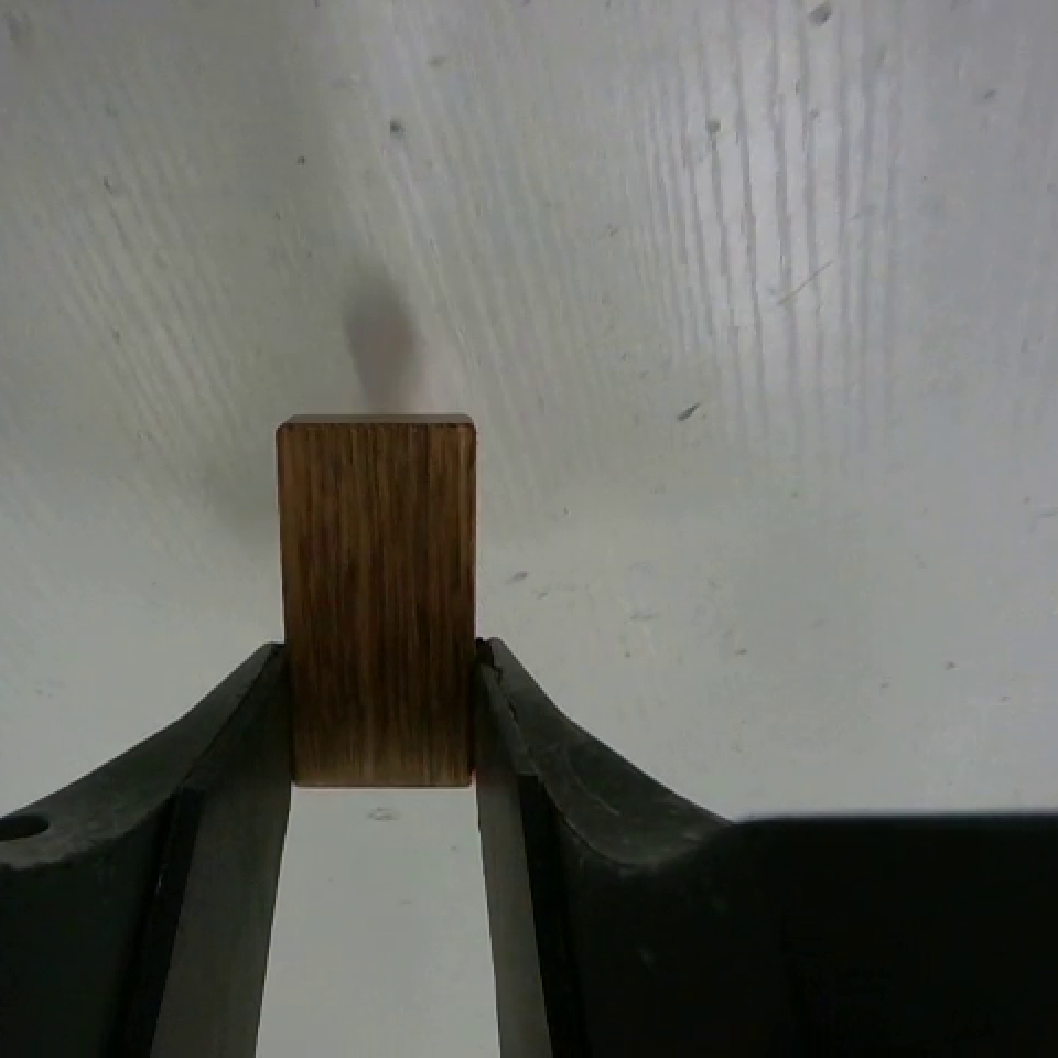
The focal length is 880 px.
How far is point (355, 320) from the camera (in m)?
0.147
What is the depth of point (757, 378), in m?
0.153
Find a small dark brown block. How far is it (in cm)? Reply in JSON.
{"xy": [375, 490], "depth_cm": 13.1}
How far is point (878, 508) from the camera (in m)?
0.172
